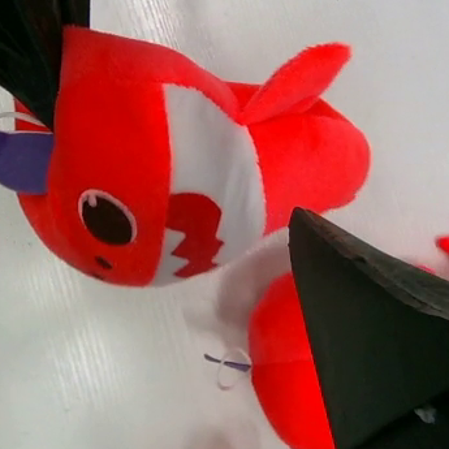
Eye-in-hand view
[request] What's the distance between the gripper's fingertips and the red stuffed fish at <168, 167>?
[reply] About 0.037 m
